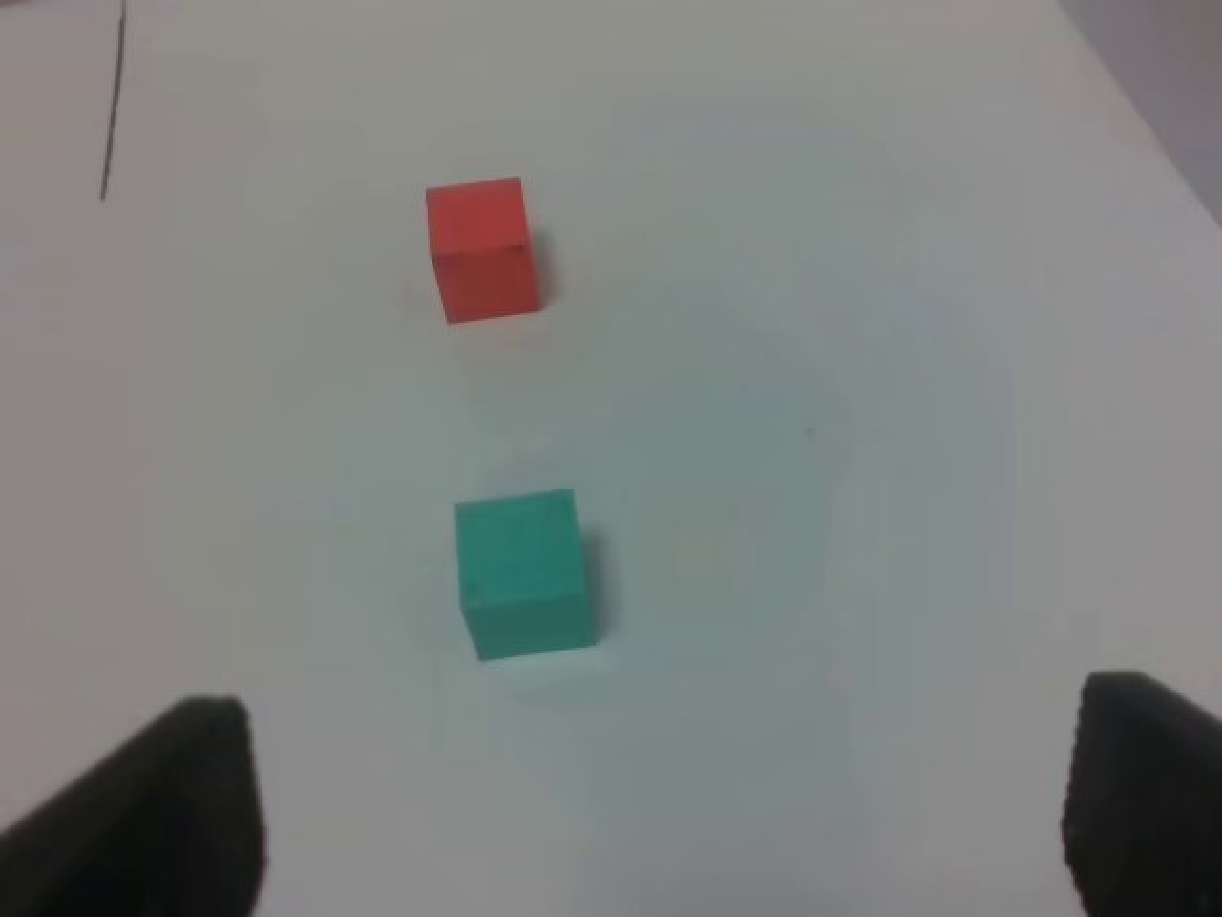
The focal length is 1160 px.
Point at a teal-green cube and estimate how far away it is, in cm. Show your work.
Position in the image: (524, 593)
Edges: (462, 583), (582, 566)
Apparent size = sqrt((582 - 462)**2 + (583 - 566)**2) = 121 px
Physical size ~ 3.7 cm
Distance = focal length * physical size / apparent size = 1160 * 3.7 / 121 = 35.5 cm
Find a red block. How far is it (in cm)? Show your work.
Position in the image: (478, 220)
Edges: (470, 184), (491, 316)
Apparent size = sqrt((491 - 470)**2 + (316 - 184)**2) = 134 px
Physical size ~ 5.3 cm
Distance = focal length * physical size / apparent size = 1160 * 5.3 / 134 = 45.9 cm
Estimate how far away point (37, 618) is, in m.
0.404
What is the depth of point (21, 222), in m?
0.529
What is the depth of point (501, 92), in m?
0.585
